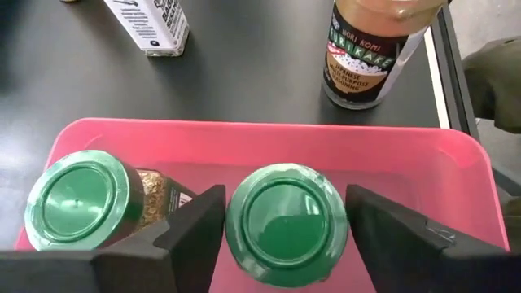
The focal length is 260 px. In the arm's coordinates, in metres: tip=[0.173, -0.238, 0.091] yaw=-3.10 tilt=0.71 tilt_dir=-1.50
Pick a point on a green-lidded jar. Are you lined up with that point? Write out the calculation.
Green-lidded jar: at (286, 221)
Where the gripper would land if lowered straight down: (287, 195)
Error right in the image ≈ -0.002 m
Error up in the image ≈ -0.013 m
Image right, in the arm's axes = (cos(yaw), sin(yaw)) = (cos(-3.10), sin(-3.10)) = (-0.999, -0.042)
Image up, in the arm's axes = (-sin(yaw), cos(yaw)) = (0.042, -0.999)
Move = error right × image right + error up × image up = -0.002 × (-0.999, -0.042) + (-0.013) × (0.042, -0.999) = (0.001, 0.013) m
Target = tip + move = (0.173, -0.238) + (0.001, 0.013) = (0.174, -0.225) m
Distance to move = √(0.001² + 0.013²) = 0.013 m
Lined up (within 0.02 m)? 0.013 < 0.02, so yes
